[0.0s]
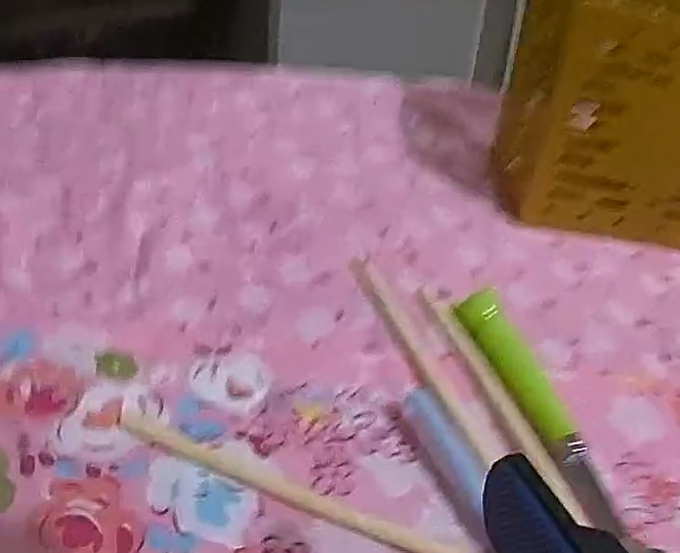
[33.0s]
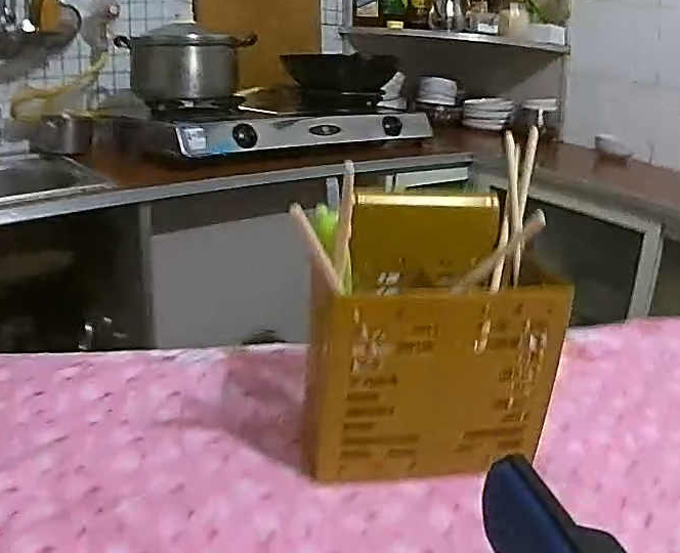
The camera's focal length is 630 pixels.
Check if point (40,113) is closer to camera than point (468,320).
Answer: no
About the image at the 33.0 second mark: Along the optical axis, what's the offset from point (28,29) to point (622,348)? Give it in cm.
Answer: -63.7
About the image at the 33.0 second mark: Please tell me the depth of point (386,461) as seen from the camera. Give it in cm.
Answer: 38.1
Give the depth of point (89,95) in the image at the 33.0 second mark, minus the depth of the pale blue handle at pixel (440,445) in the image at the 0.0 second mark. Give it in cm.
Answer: 123.2
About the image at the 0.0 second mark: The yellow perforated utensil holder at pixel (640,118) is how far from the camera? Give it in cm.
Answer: 29.1
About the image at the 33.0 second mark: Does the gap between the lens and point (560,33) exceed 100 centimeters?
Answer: yes
